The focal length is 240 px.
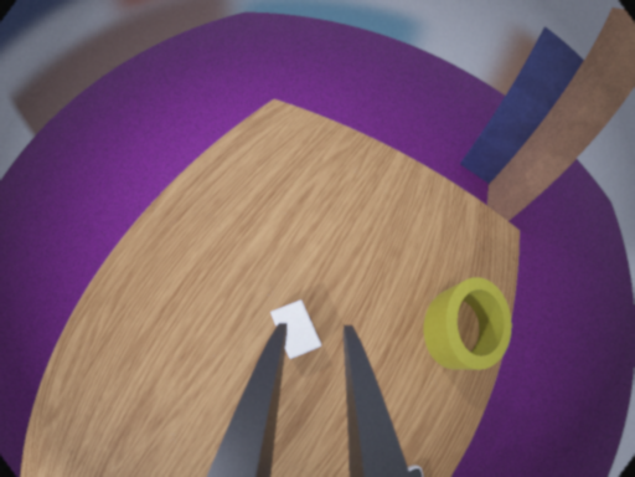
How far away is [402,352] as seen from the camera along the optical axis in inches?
9.19

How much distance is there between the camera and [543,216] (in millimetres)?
1367

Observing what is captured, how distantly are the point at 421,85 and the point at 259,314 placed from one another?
8.959 ft

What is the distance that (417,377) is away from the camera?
0.221m

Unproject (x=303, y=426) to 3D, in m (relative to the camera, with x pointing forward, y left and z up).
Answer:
(0.190, 0.015, -0.191)

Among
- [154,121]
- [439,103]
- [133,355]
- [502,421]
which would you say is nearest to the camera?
[133,355]

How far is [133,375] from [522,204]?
1.732m

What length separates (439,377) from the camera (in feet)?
0.724

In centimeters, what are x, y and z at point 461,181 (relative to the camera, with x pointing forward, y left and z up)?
(136.8, -97.0, 37.9)

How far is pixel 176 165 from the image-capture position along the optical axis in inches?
47.67

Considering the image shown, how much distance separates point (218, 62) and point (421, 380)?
290.1cm

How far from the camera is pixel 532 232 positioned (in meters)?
1.263

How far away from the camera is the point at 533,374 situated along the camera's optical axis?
810mm

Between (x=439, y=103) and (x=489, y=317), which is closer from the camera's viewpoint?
(x=489, y=317)

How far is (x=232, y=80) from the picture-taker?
171.1cm

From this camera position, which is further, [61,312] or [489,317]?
[61,312]

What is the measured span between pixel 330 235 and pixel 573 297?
219.9 centimetres
